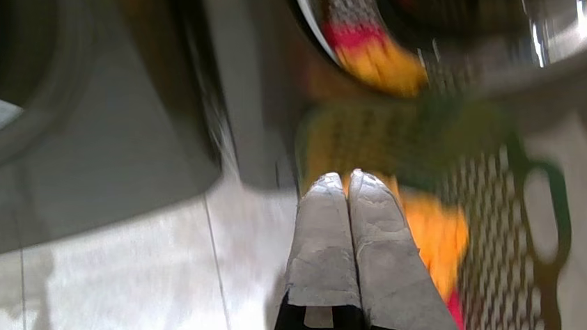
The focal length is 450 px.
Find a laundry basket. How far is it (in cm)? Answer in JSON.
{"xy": [441, 143], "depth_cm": 70.2}
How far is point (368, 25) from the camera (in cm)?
44.3
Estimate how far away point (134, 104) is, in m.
0.529
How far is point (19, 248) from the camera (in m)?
0.778
